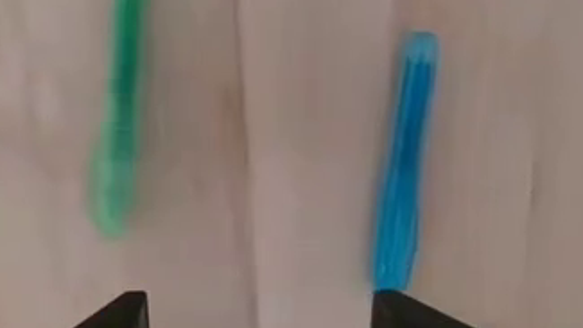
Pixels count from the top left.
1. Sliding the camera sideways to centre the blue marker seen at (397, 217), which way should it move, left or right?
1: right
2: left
1
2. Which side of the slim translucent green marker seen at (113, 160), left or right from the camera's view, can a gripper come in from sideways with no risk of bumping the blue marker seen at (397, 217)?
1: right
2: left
2
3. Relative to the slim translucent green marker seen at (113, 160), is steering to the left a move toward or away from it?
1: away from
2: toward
2
